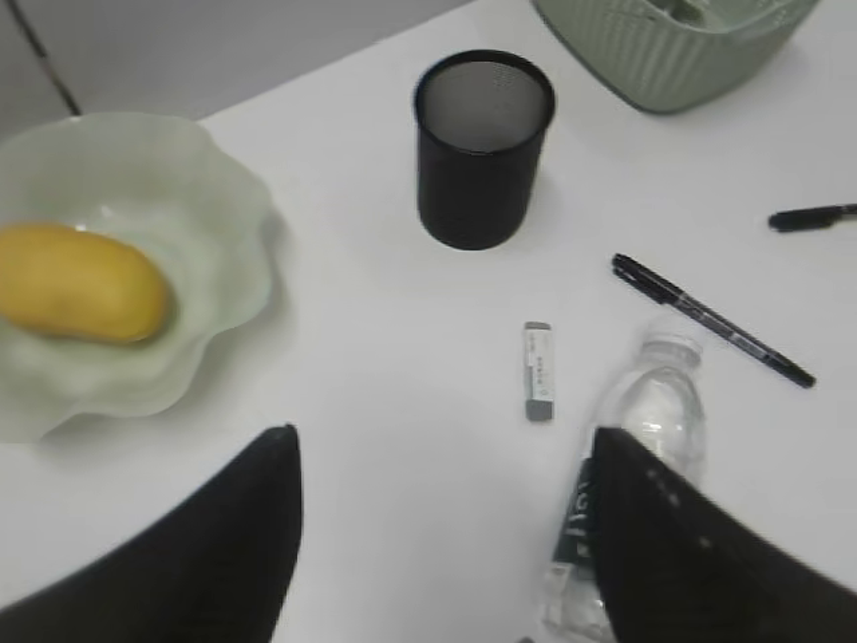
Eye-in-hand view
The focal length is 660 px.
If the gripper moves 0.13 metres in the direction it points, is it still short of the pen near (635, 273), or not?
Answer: Yes
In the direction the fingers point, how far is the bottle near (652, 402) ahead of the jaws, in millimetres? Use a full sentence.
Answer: Only counting the approach direction, the bottle near (652, 402) is forward of the fingertip plane by 216 millimetres.
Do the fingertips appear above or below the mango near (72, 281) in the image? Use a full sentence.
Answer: In the image, the fingertips are below the mango near (72, 281).
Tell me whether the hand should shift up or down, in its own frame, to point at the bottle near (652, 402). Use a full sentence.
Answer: For pointing at the bottle near (652, 402), the required vertical shift in gripper coordinates is down.
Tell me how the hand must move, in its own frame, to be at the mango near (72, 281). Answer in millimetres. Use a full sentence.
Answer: The hand-frame displacement from the fingertips to the mango near (72, 281) is 196 millimetres to the left, 42 millimetres down and 232 millimetres forward.
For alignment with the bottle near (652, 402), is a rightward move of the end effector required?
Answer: Yes
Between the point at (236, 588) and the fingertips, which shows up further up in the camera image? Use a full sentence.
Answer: The fingertips are further up in the camera image.
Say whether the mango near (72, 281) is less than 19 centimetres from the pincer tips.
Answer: No
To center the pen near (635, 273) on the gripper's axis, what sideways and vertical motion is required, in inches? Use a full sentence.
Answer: In the gripper frame, pointing the fingers straight at the pen near (635, 273) calls for a shift of 4.7 inches to the right and 2.2 inches down.
